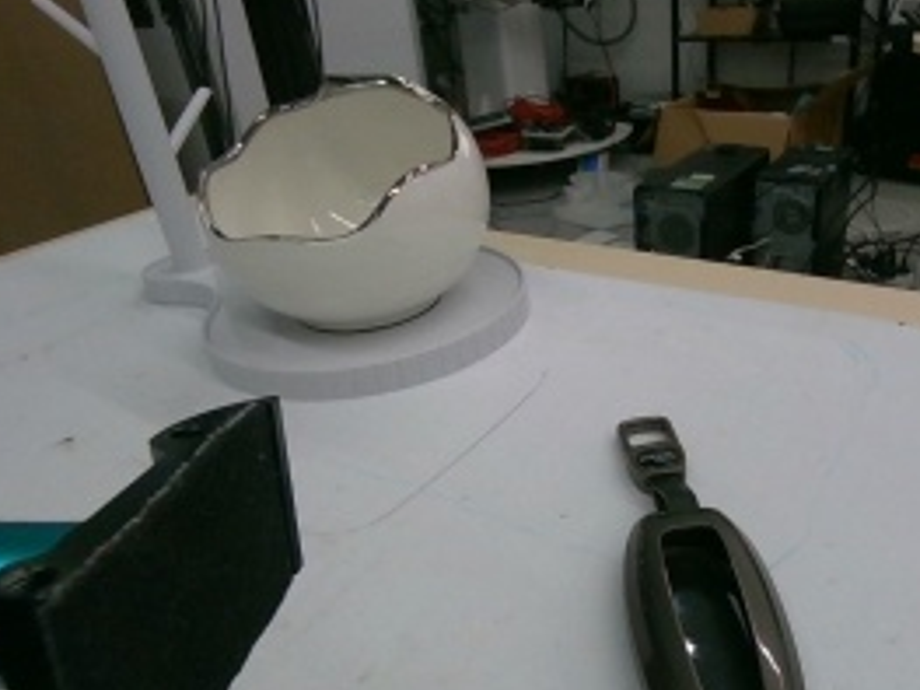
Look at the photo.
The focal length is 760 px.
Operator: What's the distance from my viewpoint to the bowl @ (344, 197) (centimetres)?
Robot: Depth: 41.3 centimetres.
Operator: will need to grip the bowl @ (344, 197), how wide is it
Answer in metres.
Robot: About 0.127 metres across.
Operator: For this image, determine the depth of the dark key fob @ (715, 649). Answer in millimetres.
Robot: Roughly 197 millimetres.
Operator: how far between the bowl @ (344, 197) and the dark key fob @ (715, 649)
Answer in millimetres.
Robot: Looks like 320 millimetres.
